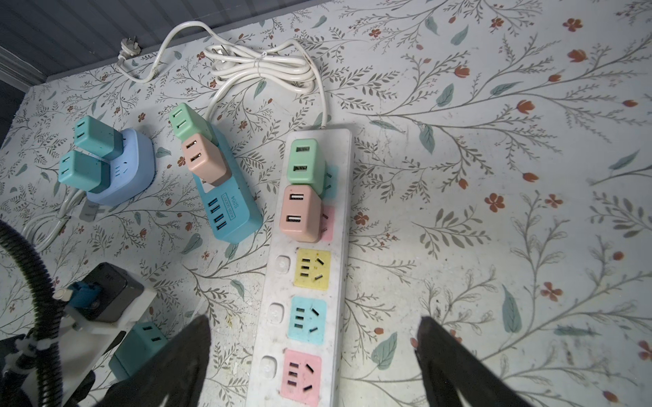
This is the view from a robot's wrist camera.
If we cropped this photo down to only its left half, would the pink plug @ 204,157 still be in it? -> yes
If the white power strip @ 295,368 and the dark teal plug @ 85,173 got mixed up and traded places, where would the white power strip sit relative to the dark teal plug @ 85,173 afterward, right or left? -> left
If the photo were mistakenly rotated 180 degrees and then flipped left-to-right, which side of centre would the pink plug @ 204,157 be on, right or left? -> left
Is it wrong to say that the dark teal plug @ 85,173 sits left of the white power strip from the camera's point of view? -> no
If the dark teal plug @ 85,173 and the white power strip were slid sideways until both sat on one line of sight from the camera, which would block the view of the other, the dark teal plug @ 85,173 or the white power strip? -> the white power strip
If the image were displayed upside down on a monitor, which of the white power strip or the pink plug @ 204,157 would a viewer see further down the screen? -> the pink plug
